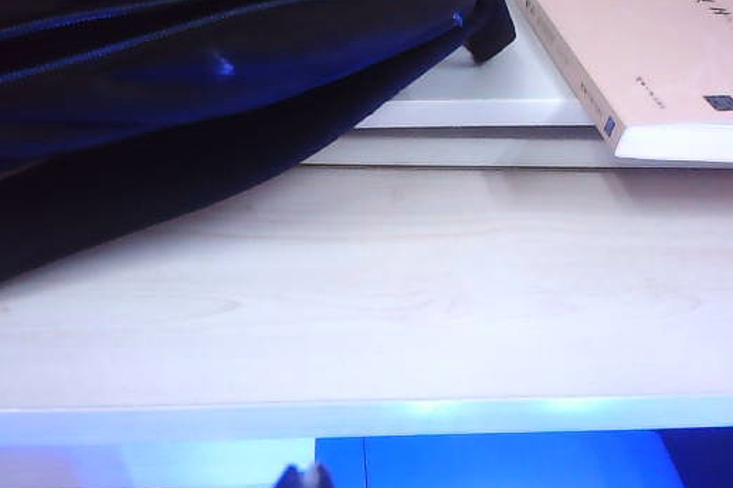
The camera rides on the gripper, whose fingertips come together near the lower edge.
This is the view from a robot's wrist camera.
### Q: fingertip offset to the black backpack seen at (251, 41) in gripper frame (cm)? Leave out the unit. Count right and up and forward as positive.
(-3.6, 2.5, 16.9)

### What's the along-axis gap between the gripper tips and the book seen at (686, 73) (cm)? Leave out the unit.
28.1

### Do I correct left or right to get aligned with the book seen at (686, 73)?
right

